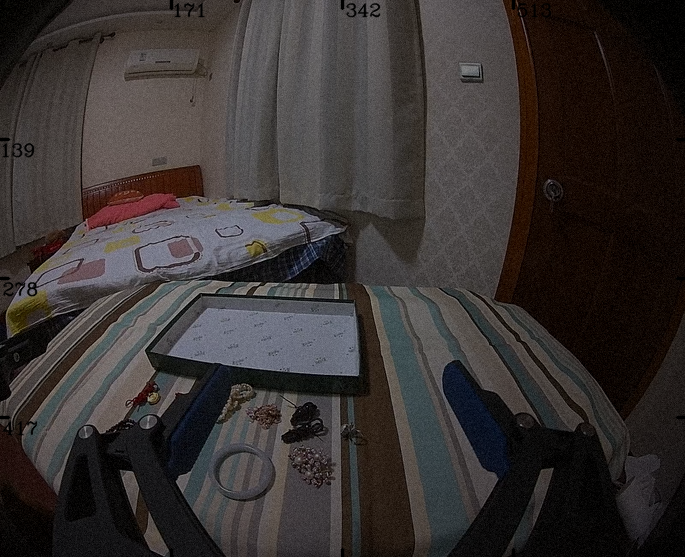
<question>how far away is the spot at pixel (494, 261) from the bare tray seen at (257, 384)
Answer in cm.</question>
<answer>84.8 cm</answer>
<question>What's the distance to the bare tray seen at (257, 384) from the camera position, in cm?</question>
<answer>33.1 cm</answer>
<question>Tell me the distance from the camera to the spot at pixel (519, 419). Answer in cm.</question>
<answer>6.1 cm</answer>
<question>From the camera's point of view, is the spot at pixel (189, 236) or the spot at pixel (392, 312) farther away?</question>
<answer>The spot at pixel (189, 236)</answer>
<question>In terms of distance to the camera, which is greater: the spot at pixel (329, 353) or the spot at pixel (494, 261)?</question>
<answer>The spot at pixel (494, 261)</answer>
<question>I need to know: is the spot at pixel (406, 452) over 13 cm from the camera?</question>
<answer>Yes</answer>
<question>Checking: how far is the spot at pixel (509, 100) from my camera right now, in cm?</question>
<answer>54.2 cm</answer>
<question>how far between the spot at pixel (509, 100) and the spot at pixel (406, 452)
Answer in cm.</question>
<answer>100.3 cm</answer>
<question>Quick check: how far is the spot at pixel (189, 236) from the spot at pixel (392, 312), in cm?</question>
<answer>83.8 cm</answer>
